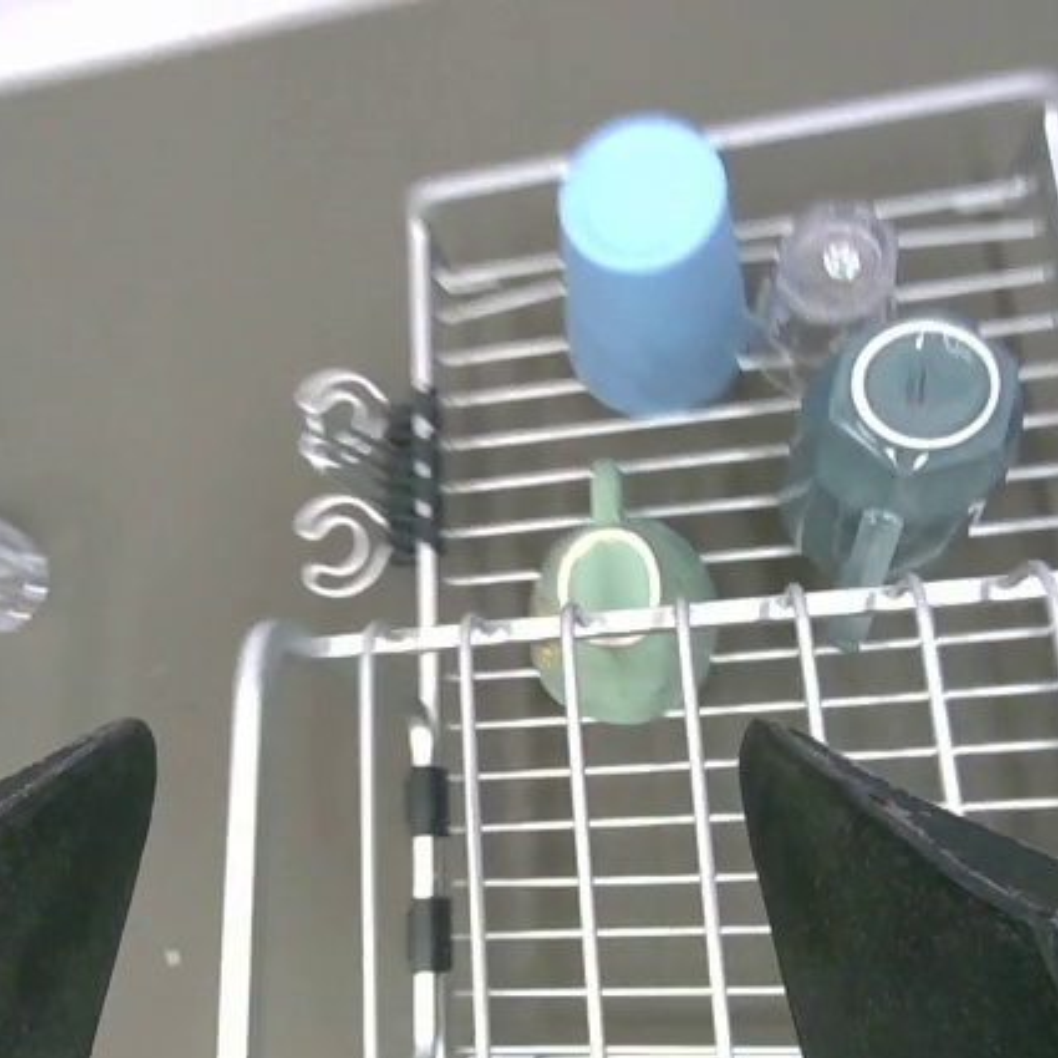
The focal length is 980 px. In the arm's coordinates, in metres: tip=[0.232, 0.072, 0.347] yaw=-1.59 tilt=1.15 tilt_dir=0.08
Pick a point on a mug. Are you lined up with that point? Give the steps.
Mug: at (655, 299)
Going straight down, the gripper lands at: (614, 832)
Offset right in the image ~ 0.035 m
Offset up in the image ~ 0.190 m
Image right, in the arm's axes = (cos(yaw), sin(yaw)) = (cos(-1.59), sin(-1.59)) = (-0.019, -1.000)
Image up, in the arm's axes = (-sin(yaw), cos(yaw)) = (1.000, -0.019)
Move = offset right * image right + offset up * image up = 0.035 * (-0.019, -1.000) + 0.190 * (1.000, -0.019) = (0.189, -0.039) m
Goal = tip + move = (0.232, 0.072) + (0.189, -0.039) = (0.421, 0.033) m
Length of the move = sqrt(0.189**2 + (-0.039)**2) = 0.193 m
Lined up (within 0.02 m)? 0.193 >= 0.02, so no
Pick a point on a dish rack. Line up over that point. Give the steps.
Dish rack: at (538, 1046)
Going straight down, the gripper lands at: (614, 832)
Offset right in the image ~ -0.038 m
Offset up in the image ~ -0.097 m
Image right, in the arm's axes = (cos(yaw), sin(yaw)) = (cos(-1.59), sin(-1.59)) = (-0.019, -1.000)
Image up, in the arm's axes = (-sin(yaw), cos(yaw)) = (1.000, -0.019)
Move = offset right * image right + offset up * image up = -0.038 * (-0.019, -1.000) + (-0.097) * (1.000, -0.019) = (-0.096, 0.040) m
Goal = tip + move = (0.232, 0.072) + (-0.096, 0.040) = (0.136, 0.112) m
Length of the move = sqrt((-0.096)**2 + 0.040**2) = 0.104 m
Already lined up (within 0.02 m)? 0.104 >= 0.02, so no
